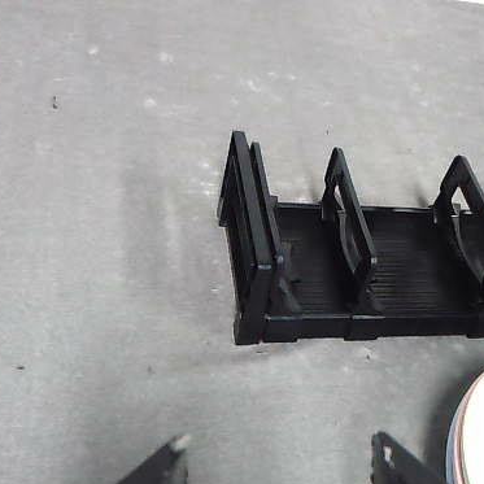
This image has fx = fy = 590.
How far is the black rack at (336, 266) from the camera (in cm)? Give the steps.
True size ~ 12.7 cm
Edges: (452, 162), (452, 334)
Size in the image = 334 - 162 = 172 px
Depth = focal length * true size / size in the image = 590 * 12.7 / 172 = 43.6 cm
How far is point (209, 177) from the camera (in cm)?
46.8
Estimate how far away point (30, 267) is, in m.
0.381
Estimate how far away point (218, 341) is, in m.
0.378
